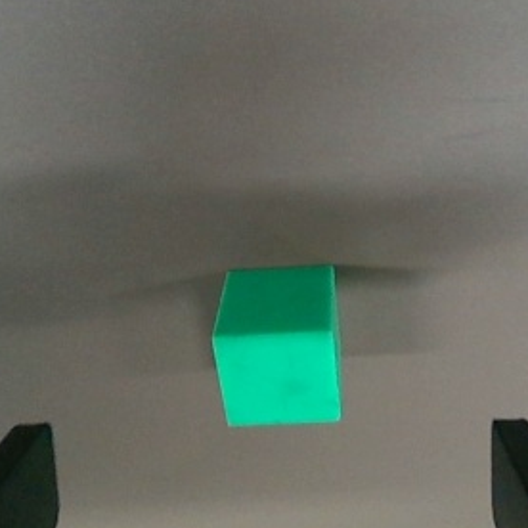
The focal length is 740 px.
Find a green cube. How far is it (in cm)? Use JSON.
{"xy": [274, 345], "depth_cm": 21.2}
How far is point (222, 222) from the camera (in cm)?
23.6
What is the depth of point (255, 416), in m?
0.22
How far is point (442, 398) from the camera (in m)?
0.27
